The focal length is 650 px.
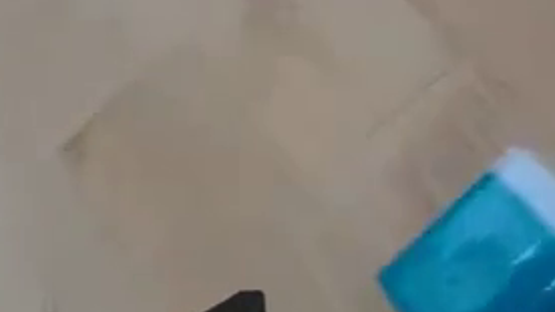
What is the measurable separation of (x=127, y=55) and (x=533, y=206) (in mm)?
113

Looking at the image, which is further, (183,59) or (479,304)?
(183,59)

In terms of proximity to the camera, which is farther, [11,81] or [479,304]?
[11,81]

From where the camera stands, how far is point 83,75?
0.175 m

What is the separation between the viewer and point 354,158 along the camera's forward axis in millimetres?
139

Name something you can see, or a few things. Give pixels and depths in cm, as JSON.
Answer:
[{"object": "small light-blue charger plug", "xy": [483, 286], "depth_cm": 9.2}]

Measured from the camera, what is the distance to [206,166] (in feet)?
0.499

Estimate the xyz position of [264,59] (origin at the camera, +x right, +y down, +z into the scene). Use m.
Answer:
(-0.002, -0.022, 0.155)

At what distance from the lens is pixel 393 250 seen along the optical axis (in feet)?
0.423

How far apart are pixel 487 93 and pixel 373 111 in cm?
2.4

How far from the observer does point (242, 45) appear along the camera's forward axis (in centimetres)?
15.9

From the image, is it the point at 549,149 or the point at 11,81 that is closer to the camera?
the point at 549,149

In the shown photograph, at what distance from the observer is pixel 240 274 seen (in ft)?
0.462

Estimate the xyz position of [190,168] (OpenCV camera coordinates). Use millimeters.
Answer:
(-19, 3, 154)

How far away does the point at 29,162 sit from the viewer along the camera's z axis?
0.173 m

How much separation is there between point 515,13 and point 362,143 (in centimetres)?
4.2

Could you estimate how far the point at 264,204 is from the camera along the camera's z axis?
5.65 inches
